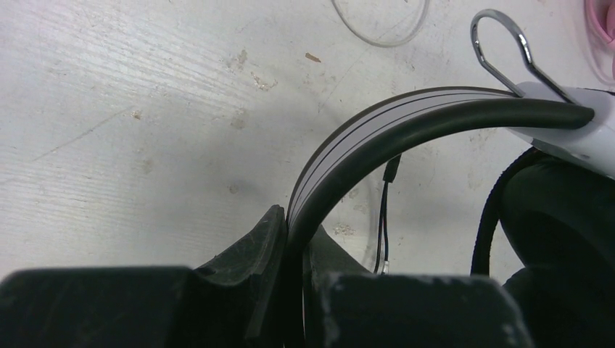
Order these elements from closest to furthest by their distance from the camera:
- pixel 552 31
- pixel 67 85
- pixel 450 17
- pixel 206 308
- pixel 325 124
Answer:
1. pixel 206 308
2. pixel 67 85
3. pixel 325 124
4. pixel 450 17
5. pixel 552 31

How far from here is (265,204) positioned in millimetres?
236

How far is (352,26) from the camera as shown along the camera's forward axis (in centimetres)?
23.2

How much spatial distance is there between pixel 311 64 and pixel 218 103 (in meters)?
0.073

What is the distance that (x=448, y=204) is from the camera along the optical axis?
1.015ft

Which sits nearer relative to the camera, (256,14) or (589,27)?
(256,14)

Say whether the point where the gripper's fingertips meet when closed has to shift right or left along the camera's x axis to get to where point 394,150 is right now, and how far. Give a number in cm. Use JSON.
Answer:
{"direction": "right", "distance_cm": 2.9}

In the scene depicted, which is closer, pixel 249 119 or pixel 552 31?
pixel 249 119

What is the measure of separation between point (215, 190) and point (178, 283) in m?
0.193

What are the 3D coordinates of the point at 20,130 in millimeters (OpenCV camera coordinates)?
(-159, -26, 172)

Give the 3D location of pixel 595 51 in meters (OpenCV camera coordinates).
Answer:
(0.320, -0.140, 0.344)

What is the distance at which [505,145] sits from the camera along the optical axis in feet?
1.058

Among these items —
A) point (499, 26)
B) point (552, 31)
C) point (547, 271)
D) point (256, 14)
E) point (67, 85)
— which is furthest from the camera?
point (552, 31)

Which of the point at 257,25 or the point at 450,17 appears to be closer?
the point at 257,25

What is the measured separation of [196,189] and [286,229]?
12.5 centimetres

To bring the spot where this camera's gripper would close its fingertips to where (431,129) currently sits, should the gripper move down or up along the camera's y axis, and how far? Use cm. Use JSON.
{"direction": "up", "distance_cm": 3.0}

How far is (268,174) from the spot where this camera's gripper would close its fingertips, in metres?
0.088

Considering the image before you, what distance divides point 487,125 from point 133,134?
0.191m

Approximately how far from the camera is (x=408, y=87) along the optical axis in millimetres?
263

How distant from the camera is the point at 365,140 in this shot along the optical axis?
94 millimetres

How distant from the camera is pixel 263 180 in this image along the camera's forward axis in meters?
0.232

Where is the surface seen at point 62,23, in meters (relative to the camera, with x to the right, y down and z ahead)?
(-0.133, -0.084, 0.169)

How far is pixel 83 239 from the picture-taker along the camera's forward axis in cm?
19.5

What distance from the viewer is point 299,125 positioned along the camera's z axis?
0.233 m

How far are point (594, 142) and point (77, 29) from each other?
235mm

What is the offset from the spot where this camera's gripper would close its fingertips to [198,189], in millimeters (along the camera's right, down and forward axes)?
(-69, -9, 66)

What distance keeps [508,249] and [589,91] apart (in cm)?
33.5
